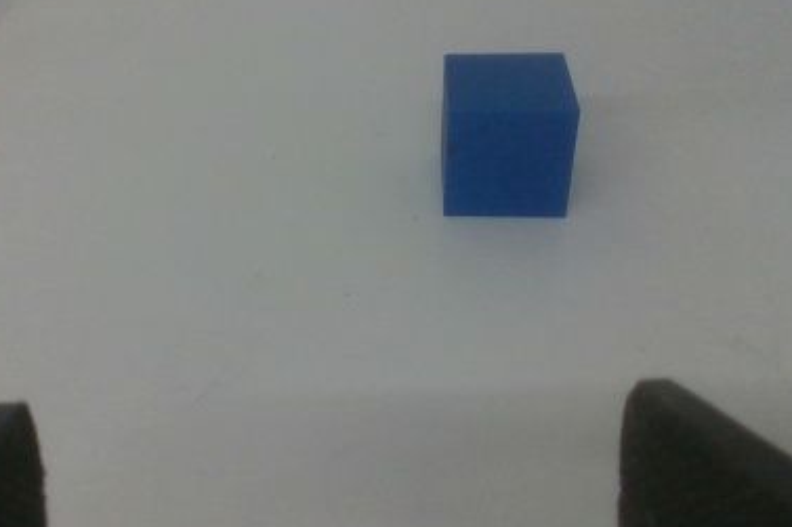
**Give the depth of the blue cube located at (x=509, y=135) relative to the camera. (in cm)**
roughly 35.6 centimetres

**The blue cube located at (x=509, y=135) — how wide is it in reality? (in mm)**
roughly 49 millimetres

